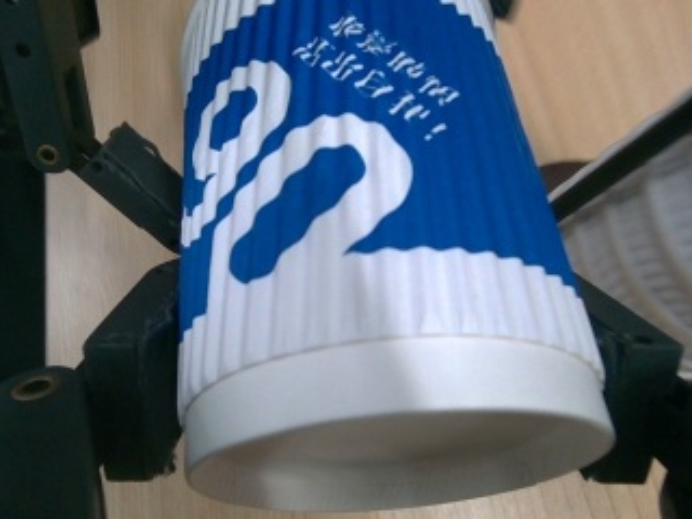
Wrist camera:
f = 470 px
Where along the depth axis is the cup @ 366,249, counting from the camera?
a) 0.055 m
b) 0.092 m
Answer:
a
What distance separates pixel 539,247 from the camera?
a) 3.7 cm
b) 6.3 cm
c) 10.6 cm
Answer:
b
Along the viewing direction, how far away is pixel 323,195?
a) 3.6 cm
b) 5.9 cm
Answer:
b
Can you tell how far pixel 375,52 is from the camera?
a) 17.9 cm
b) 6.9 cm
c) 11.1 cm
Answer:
b
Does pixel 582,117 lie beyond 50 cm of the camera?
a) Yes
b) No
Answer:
b
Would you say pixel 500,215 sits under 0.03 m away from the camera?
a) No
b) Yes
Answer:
a
